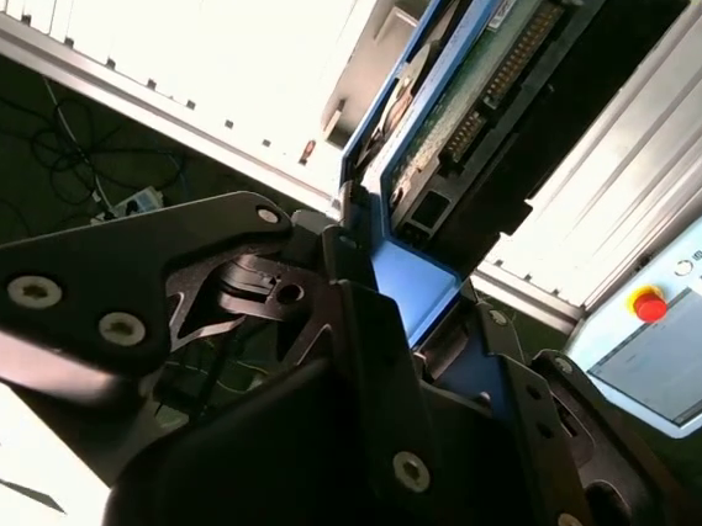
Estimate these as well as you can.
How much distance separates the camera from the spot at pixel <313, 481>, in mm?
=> 65 mm
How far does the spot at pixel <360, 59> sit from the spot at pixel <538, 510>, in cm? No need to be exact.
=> 43 cm
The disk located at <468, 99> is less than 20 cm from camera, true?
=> yes
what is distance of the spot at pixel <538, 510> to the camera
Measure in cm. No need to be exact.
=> 7 cm
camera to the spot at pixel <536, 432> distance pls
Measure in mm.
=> 86 mm
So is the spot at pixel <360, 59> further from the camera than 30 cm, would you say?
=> yes
